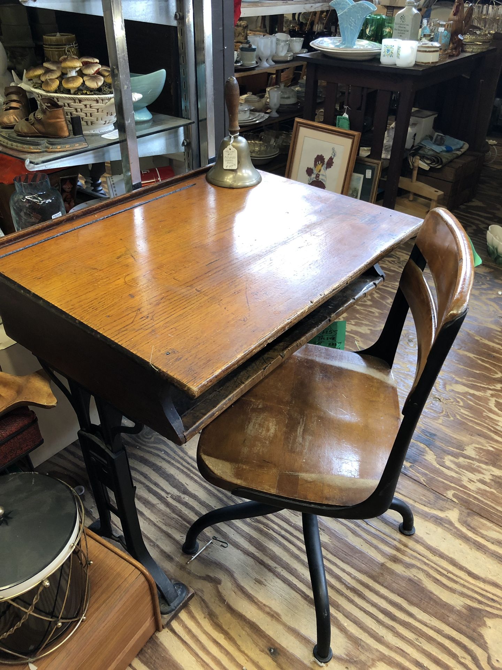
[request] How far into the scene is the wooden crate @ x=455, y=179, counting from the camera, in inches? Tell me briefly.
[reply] The wooden crate @ x=455, y=179 sits 148.5 inches from the camera.
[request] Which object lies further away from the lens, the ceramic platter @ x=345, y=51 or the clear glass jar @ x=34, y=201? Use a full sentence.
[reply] Between the clear glass jar @ x=34, y=201 and the ceramic platter @ x=345, y=51, the one that lies farther from the camera is the ceramic platter.
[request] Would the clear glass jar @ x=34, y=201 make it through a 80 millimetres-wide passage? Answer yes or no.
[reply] no
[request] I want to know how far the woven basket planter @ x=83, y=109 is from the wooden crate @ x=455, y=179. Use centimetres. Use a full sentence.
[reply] The real-world distance between the woven basket planter @ x=83, y=109 and the wooden crate @ x=455, y=179 is approximately 234.7 centimetres.
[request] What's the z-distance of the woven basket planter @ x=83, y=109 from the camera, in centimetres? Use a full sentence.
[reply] The woven basket planter @ x=83, y=109 lies at roughly 194.0 centimetres from the camera.
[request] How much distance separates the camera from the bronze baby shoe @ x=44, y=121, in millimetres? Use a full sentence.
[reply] The camera is separated from the bronze baby shoe @ x=44, y=121 by 1896 millimetres.
